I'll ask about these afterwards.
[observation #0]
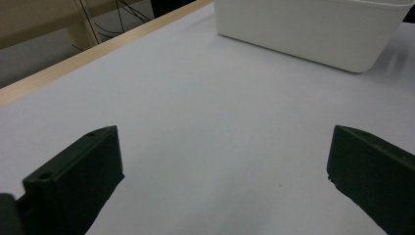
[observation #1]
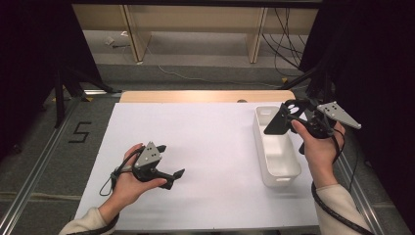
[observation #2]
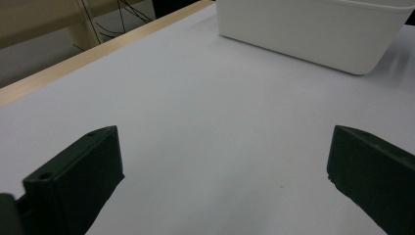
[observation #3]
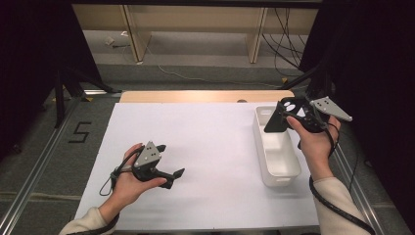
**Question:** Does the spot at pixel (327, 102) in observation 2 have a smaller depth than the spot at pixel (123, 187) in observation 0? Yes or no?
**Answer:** No.

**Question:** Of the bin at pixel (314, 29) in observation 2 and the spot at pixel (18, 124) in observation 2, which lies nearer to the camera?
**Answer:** The spot at pixel (18, 124) in observation 2.

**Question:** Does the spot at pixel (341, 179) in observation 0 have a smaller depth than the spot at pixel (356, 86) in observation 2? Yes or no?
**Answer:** Yes.

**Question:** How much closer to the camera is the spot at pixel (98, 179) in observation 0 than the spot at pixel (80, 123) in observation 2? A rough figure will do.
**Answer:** 19cm.

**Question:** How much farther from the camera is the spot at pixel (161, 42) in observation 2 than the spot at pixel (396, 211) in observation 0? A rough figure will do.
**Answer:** 34cm.

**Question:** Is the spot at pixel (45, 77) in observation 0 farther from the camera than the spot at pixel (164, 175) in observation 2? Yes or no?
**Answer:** Yes.

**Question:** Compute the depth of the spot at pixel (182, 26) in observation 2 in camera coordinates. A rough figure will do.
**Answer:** 46cm.

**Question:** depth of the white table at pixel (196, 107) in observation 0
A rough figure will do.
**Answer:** 27cm.

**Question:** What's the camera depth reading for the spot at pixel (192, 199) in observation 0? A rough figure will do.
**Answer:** 19cm.

